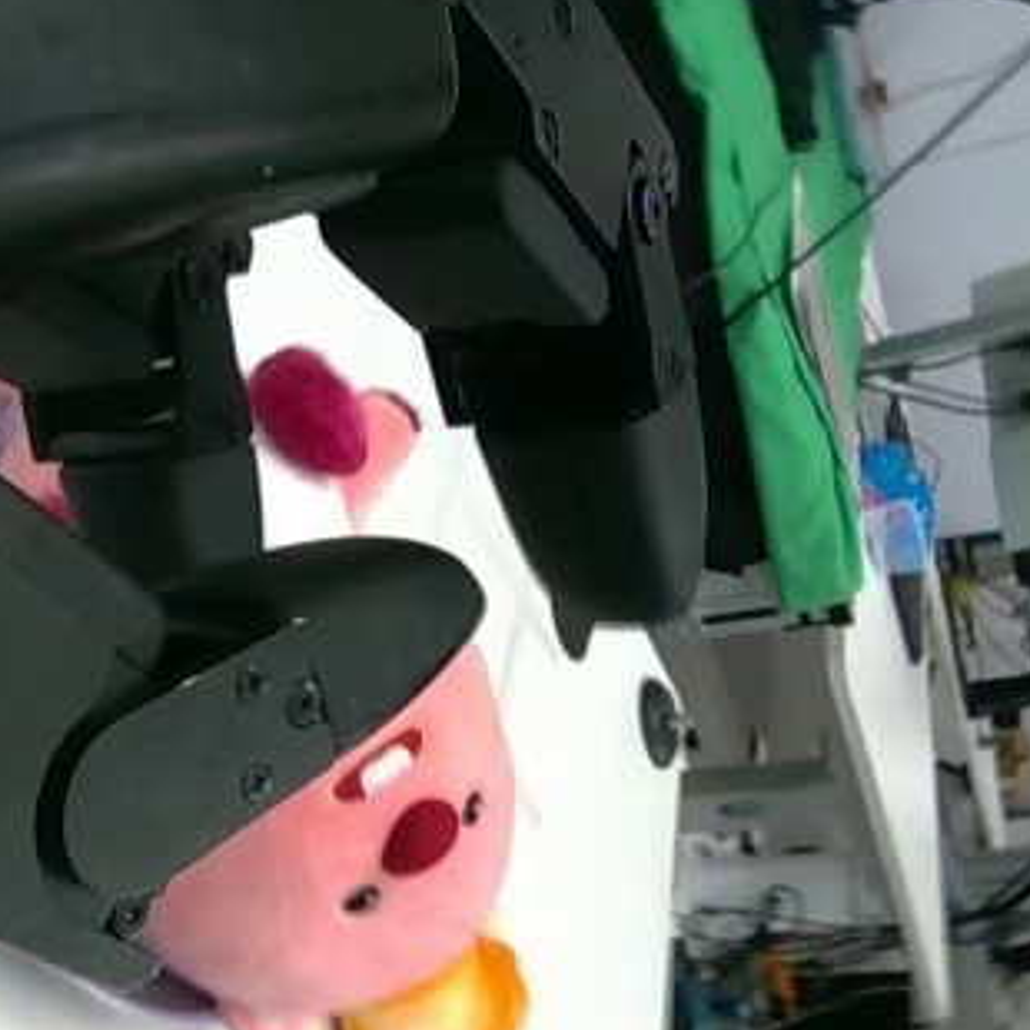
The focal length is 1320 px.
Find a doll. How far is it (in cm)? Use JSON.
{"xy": [363, 835], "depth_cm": 32.2}
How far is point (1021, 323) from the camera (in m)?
1.589
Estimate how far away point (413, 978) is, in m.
0.358
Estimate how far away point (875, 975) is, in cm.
262.7
